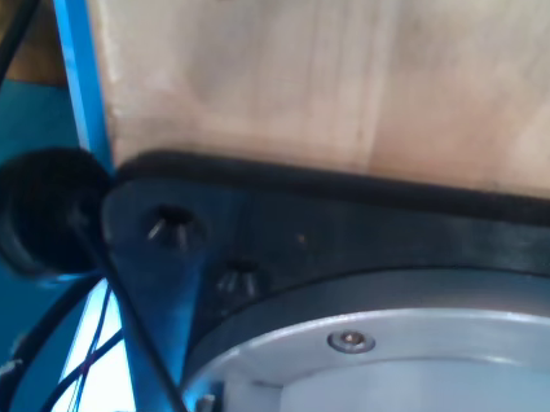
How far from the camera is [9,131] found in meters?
1.086

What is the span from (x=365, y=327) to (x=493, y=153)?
3.9 centimetres

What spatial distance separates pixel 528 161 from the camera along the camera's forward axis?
11.9 centimetres

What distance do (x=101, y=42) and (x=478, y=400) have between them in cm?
8.3

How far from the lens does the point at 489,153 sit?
0.389ft

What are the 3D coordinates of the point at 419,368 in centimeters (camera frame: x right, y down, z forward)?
(2.6, 2.9, 13.7)

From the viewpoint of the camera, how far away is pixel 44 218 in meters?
0.137

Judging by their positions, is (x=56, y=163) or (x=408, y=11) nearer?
(x=408, y=11)

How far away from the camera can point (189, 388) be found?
0.525 feet

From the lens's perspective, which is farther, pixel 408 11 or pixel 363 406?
pixel 363 406

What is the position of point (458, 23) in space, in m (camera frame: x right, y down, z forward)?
(0.024, -0.024, 0.103)

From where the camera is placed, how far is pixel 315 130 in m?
0.120

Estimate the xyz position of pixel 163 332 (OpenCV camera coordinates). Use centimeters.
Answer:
(-2.2, 2.5, 15.6)

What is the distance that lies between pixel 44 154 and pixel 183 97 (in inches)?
1.40

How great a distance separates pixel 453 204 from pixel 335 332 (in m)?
0.033

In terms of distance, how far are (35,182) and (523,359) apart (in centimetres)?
9.1

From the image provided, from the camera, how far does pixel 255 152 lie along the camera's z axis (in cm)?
12.6

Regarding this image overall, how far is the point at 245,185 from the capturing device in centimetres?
12.4

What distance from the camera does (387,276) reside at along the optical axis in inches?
5.24
